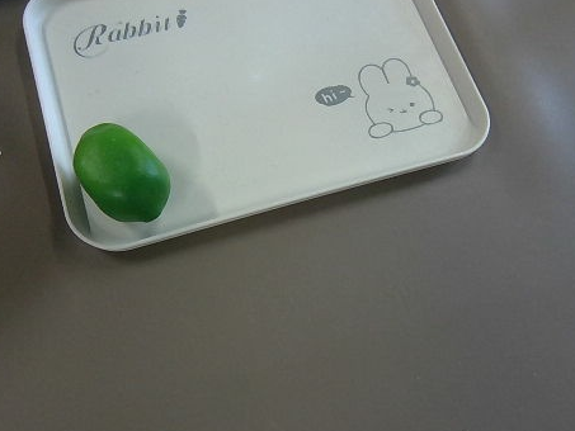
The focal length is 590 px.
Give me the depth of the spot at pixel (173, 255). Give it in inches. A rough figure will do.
15 inches

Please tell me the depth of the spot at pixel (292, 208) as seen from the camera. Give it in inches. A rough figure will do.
16 inches

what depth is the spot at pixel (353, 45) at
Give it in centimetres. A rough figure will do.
47 centimetres

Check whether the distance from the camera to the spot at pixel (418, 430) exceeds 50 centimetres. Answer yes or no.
no

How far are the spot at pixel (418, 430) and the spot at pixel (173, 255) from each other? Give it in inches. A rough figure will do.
8 inches

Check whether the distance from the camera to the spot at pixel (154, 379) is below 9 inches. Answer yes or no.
no

